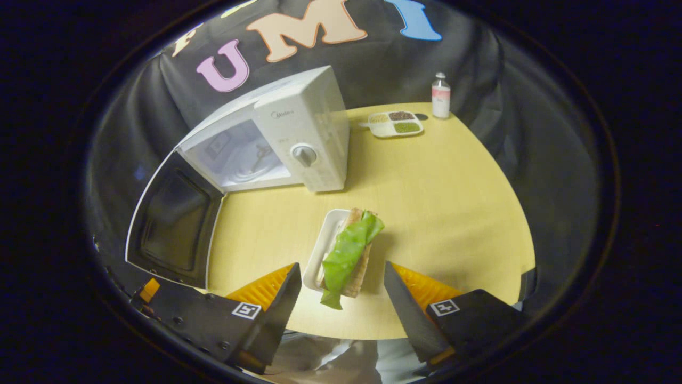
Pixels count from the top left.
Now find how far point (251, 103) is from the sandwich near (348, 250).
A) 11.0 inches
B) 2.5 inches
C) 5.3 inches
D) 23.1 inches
A
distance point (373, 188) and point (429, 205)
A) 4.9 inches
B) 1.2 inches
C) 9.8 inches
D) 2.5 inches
A
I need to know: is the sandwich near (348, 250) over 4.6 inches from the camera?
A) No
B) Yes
B
